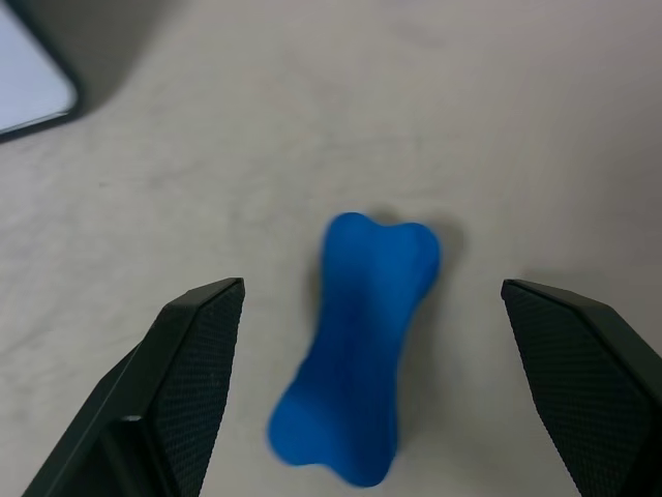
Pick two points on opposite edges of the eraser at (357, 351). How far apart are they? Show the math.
Actual span ≈ 6.7 cm
Edge pixels: (324, 465), (395, 225)
Span in the image = √((395 − 324)² + (465 − 225)²) = 250 px
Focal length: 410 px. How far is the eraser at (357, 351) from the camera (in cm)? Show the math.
Distance = focal length × actual span / span in the image = 410 × 6.7 / 250 = 11.0 cm
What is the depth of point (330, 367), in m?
0.106
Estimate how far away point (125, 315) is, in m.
0.136
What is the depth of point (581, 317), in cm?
7.2
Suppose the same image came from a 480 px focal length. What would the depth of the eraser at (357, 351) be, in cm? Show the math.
Distance = focal length × actual span / span in the image = 480 × 6.7 / 250 = 12.9 cm
